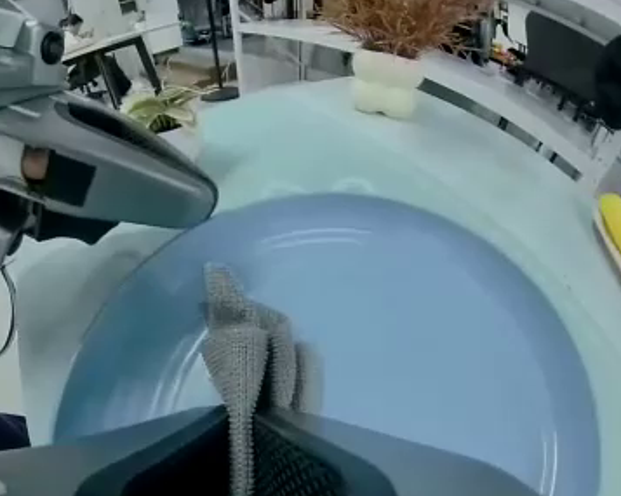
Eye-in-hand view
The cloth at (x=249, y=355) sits 0.100 m from the camera.
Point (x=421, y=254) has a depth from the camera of 0.170 m.
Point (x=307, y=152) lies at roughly 0.268 m from the camera.
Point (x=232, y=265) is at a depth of 0.144 m.
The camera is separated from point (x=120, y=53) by 2.518 m.
